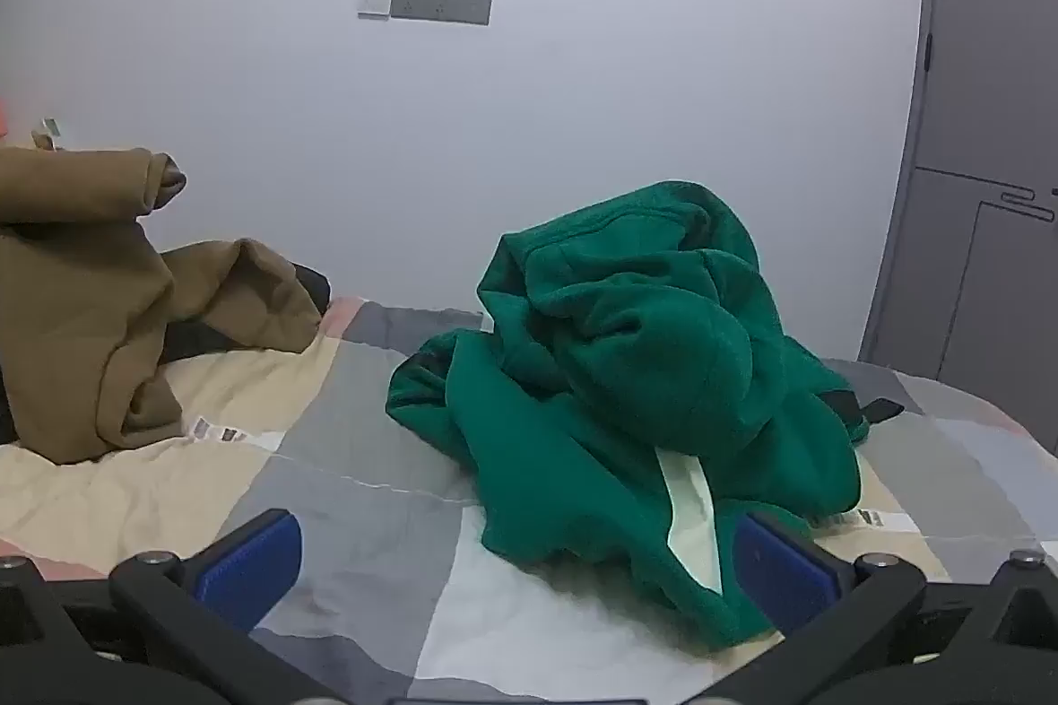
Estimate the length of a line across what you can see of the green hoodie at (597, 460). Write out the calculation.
Actual span ≈ 27.7 cm
Endpoints: (483, 544), (782, 326)
Apparent span = sqrt((782 - 483)^2 + (544 - 326)^2) = 370 px
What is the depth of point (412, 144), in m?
1.717
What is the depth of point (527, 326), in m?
0.542
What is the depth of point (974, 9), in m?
1.287
